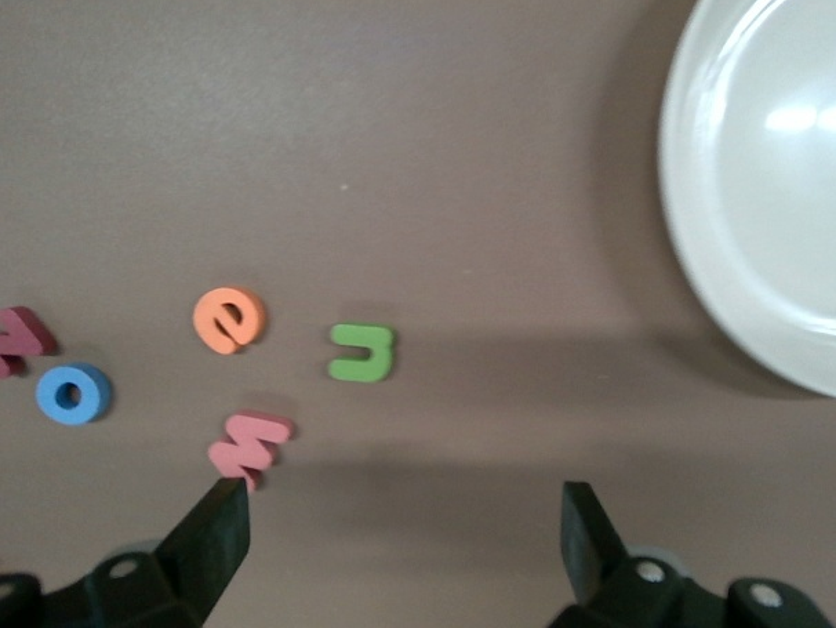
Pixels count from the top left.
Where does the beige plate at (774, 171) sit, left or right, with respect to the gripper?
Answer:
right
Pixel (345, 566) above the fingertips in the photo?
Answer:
no
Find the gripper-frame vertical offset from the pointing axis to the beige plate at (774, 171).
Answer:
0.104m up
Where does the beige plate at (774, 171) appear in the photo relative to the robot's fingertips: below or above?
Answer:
above
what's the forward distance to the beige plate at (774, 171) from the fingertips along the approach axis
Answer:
0.054m
